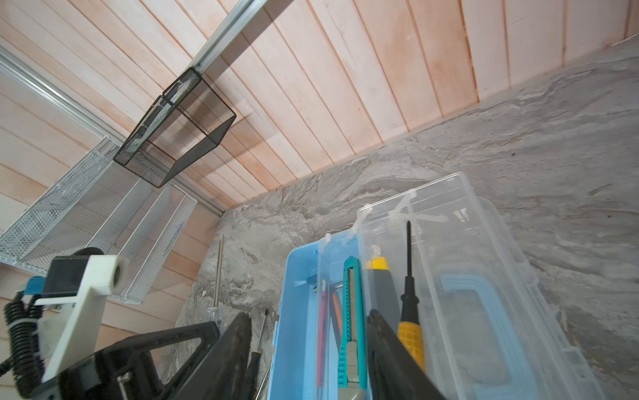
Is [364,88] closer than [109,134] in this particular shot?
Yes

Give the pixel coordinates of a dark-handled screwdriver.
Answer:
[252, 370]

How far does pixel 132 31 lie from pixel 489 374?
0.827m

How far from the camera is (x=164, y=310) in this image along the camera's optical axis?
2.420ft

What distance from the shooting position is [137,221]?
0.709m

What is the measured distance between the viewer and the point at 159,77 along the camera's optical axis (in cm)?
57.1

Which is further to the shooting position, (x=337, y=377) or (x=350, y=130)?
(x=350, y=130)

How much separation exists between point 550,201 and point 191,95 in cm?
72.1

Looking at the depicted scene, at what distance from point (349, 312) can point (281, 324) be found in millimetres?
130

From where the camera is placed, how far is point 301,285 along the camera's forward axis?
426 millimetres

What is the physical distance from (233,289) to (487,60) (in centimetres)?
72.8

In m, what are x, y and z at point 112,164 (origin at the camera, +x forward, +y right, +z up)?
(0.701, -0.598, 0.093)

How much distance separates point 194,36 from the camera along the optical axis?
0.483m

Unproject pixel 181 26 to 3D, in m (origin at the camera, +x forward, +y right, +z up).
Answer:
(0.474, -0.258, 0.338)

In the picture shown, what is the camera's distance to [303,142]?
63.1 cm

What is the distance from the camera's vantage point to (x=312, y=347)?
1.220 ft

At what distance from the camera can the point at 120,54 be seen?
54.5 cm
